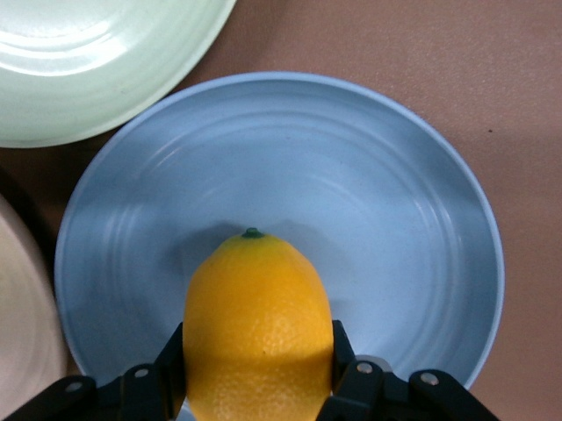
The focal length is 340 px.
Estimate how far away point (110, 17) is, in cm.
13.8
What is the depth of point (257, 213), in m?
0.157
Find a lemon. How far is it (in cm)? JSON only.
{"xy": [258, 337], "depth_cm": 11.4}
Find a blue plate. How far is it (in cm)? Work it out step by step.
Pixel: (313, 160)
Edge pixels: (62, 226), (497, 230)
Size in the image = sqrt((497 - 62)**2 + (230 - 226)**2) = 435 px
Physical size ~ 18.5 cm
Depth = focal length * physical size / size in the image = 340 * 18.5 / 435 = 14.5 cm
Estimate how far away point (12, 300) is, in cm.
16.5
